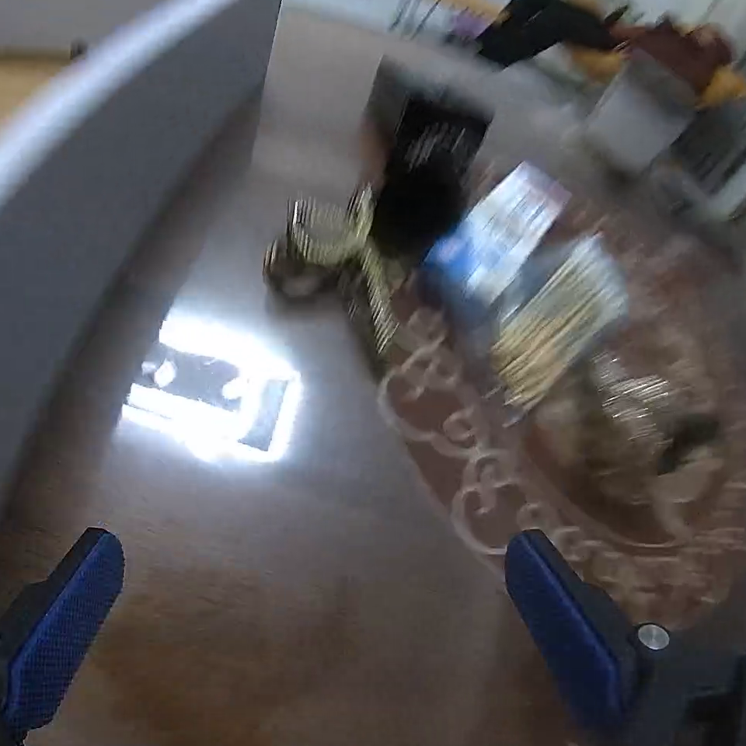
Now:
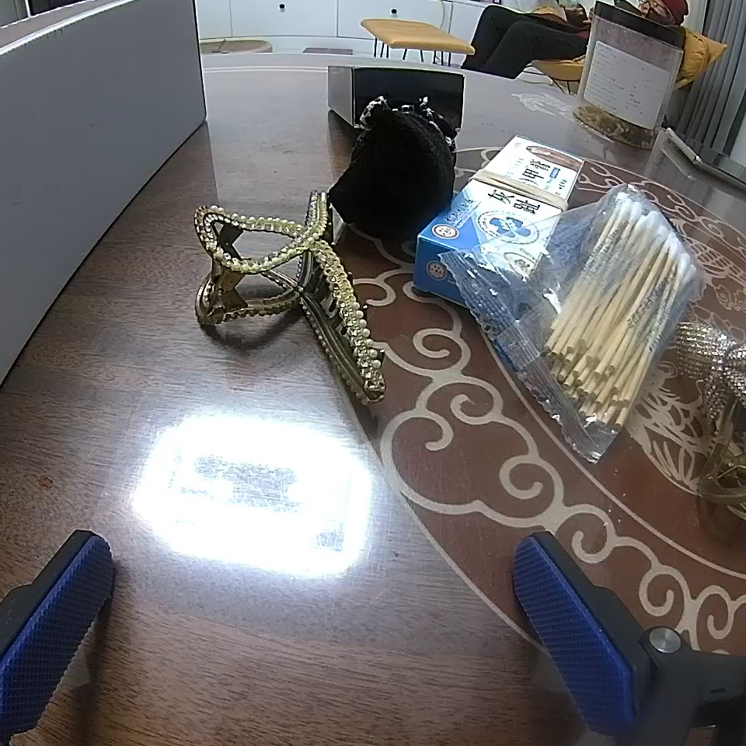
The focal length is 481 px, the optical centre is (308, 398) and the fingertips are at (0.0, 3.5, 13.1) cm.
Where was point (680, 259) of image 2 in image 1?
[608, 305]
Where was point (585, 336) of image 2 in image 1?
[520, 347]
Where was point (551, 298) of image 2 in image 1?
[504, 317]
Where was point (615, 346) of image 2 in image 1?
[539, 356]
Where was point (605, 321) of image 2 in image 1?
[537, 339]
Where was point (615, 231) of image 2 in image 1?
[563, 276]
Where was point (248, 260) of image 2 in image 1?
[315, 245]
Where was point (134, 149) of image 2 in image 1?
[208, 107]
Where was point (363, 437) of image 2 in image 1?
[367, 379]
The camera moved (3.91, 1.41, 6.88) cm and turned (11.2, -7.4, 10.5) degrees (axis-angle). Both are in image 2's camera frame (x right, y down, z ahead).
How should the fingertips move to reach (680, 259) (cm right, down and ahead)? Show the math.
Match in image 1: (608, 305)
Lens distortion: significant, but it mostly cancels in the depth
Corrected for the turn = (608, 305) rotated by (-11.2, 7.4, -10.5) degrees = (675, 334)
Shift in y = 334 - 259 = 75 px
Pixels from centre = 334 - 398 = -64 px
Depth = (focal length * move down - pixels from centre * move ahead) / shift = (481 * 1.41 - (-64) * 6.88) / 75 = (678.21 - (-440.32)) / 75 = 1118.53 / 75 = 14.9 cm
Right of the camera: about 15.5 cm
Down from the camera: about -5.8 cm
From the fingertips = (right, down, depth) - fingertips = (15.5, -5.8, 14.9) - (0.0, 3.5, 13.1) = (15.5, -9.3, 1.8) cm
Would closing now pinch that exact spot? no
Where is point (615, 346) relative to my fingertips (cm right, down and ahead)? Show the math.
Match in image 1: (539, 356)
Lens distortion: too large to triangulate
Estimated depth: about 13.6 cm
Right of the camera: about 10.2 cm
Down from the camera: about -1.8 cm
From the fingertips = (right, down, depth) - fingertips = (10.2, -1.8, 13.6) - (0.0, 3.5, 13.1) = (10.2, -5.3, 0.5) cm
Would closing now pinch that exact spot? no
